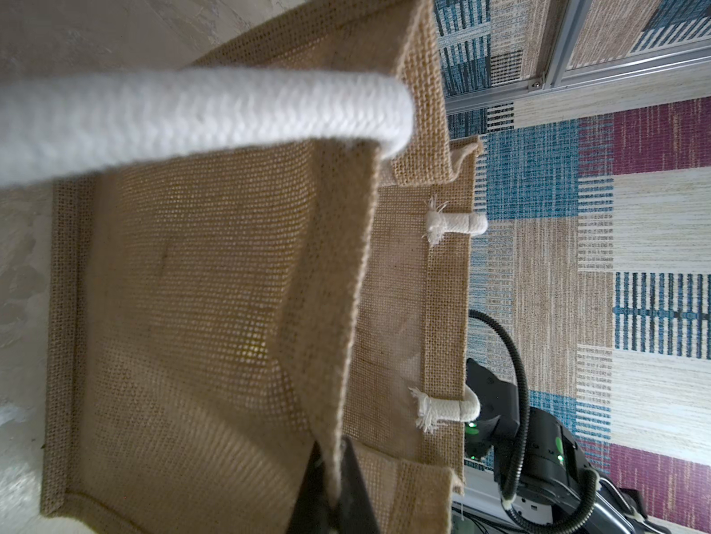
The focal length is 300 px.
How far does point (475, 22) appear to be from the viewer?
1.949 ft

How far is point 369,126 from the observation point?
0.060 meters

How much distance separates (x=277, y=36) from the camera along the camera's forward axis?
0.107m

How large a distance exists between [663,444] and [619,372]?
0.486ft

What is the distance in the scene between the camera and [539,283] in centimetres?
76.5

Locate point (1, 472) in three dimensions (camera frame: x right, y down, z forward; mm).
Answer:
(-213, 116, 171)

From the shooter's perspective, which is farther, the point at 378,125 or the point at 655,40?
the point at 655,40

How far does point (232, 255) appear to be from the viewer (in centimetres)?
10.4

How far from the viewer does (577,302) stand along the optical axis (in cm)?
73.3

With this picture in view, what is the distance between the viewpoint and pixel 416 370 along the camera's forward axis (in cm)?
24.6

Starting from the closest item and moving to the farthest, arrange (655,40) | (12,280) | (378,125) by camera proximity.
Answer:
1. (378,125)
2. (12,280)
3. (655,40)

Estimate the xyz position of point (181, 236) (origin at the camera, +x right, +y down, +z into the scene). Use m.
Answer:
(-0.072, -0.012, 0.120)

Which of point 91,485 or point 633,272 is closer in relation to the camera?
point 91,485

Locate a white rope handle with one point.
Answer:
(154, 115)

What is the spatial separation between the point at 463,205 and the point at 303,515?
0.216 metres

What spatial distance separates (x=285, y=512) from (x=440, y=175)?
0.497 ft

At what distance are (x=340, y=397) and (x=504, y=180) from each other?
33.50 inches

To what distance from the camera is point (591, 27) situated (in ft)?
1.908
